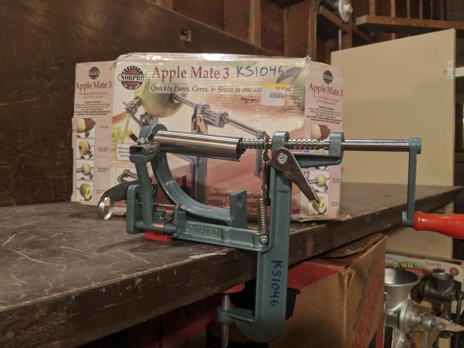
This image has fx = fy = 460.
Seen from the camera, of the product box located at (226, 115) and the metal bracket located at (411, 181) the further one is the product box.
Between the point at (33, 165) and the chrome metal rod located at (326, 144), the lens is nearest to the chrome metal rod located at (326, 144).
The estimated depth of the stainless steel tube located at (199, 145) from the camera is 440mm.
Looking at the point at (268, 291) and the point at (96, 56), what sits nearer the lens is the point at (268, 291).
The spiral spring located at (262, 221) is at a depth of 417mm.
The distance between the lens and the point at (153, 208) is 456mm.
